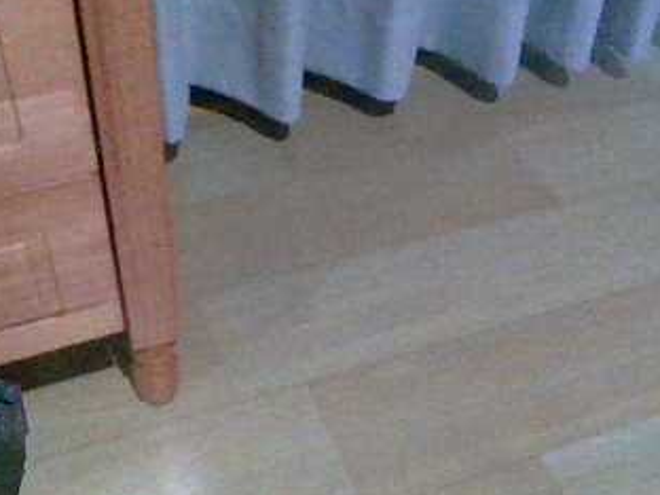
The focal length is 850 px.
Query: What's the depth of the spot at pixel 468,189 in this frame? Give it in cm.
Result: 92.2 centimetres
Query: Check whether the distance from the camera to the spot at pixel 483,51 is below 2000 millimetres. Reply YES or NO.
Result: YES
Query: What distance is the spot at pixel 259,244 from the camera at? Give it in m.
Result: 0.844 metres
